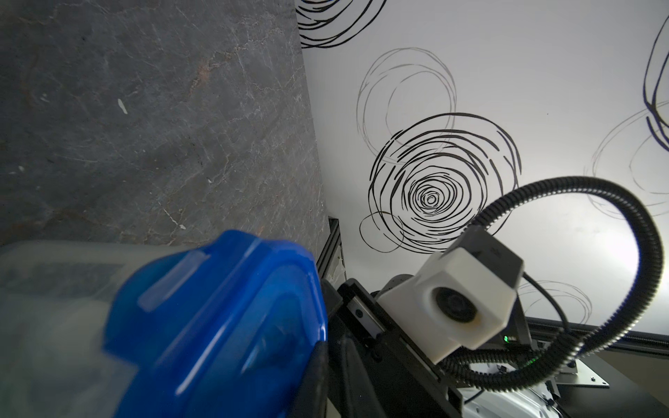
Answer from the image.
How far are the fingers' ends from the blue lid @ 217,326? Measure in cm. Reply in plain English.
About 5.0 cm.
